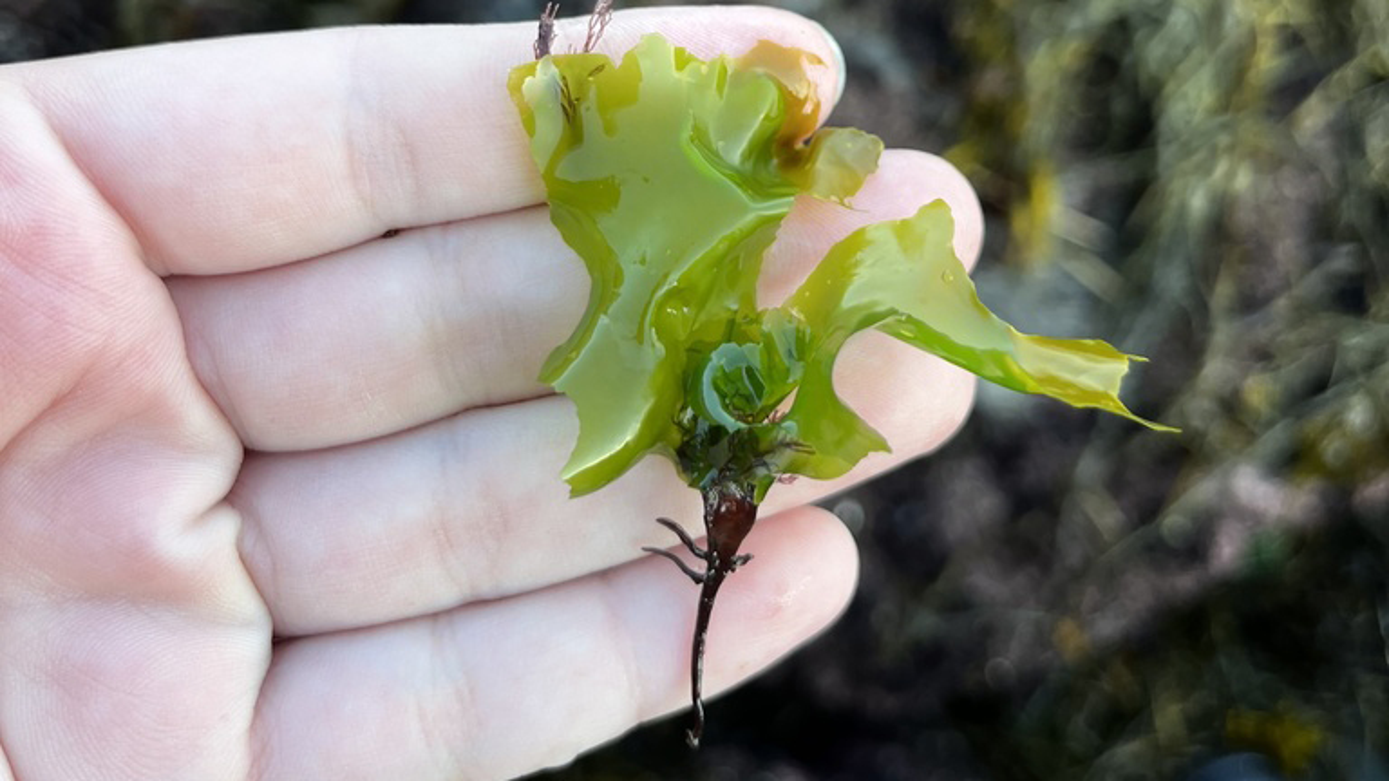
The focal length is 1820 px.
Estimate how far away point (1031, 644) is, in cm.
23.7
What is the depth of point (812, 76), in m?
0.17
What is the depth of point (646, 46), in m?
0.17
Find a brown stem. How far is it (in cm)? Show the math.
Position in the image: (718, 566)
Edges: (686, 742), (733, 483)
Apparent size = sqrt((733 - 686)^2 + (742 - 483)^2) = 263 px
Actual size: about 2.5 cm
Distance from the camera = focal length * actual size / apparent size = 1820 * 2.5 / 263 = 17.3 cm
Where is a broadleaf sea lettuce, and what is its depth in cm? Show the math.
Position in the image: (695, 279)
Edges: (532, 62), (885, 447)
Apparent size = sqrt((885 - 532)^2 + (447 - 62)^2) = 522 px
Actual size: about 4.9 cm
Distance from the camera = focal length * actual size / apparent size = 1820 * 4.9 / 522 = 17.1 cm
